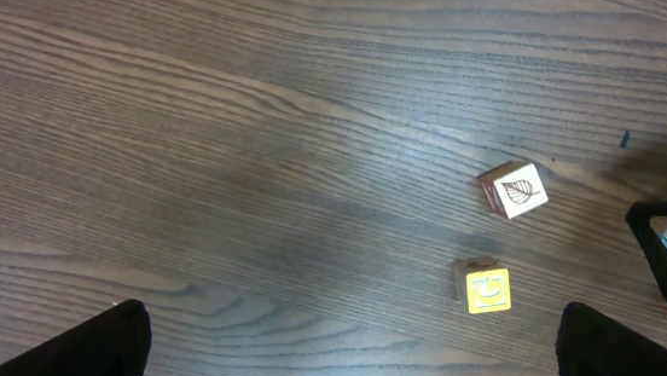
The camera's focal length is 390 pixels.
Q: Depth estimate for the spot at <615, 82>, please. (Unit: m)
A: 0.285
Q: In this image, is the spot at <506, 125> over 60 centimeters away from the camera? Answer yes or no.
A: No
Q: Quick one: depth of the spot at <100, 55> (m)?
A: 0.291
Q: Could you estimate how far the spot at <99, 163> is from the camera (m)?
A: 0.298
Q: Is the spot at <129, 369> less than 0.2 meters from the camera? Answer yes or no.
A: Yes
